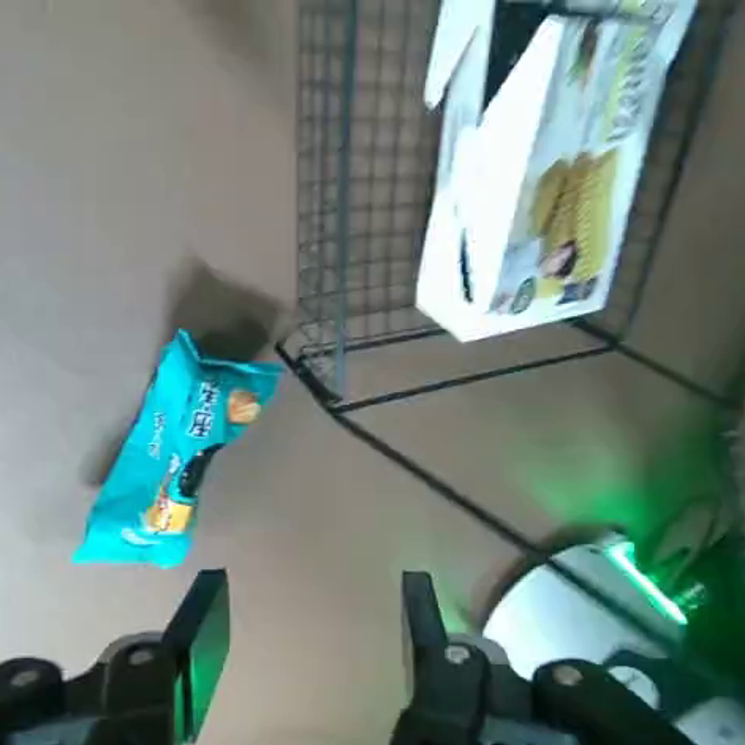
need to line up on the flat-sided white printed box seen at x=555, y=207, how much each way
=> 0.097 m right, 0.117 m up
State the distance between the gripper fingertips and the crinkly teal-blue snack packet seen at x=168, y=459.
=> 0.129 m
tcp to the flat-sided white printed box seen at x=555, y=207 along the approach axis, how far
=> 0.124 m
